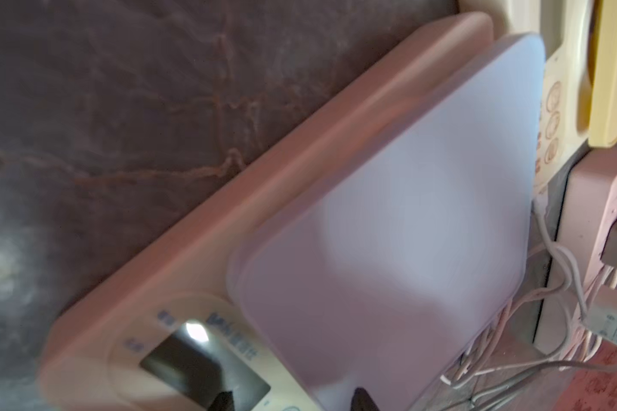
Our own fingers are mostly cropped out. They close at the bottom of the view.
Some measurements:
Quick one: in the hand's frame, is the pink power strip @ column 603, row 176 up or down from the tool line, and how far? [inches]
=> Move 1.3 inches up.
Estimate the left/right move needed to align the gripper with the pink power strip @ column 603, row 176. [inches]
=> Something like 8.8 inches to the right.
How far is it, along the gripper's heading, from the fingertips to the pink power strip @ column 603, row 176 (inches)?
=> I'd say 5.6 inches.
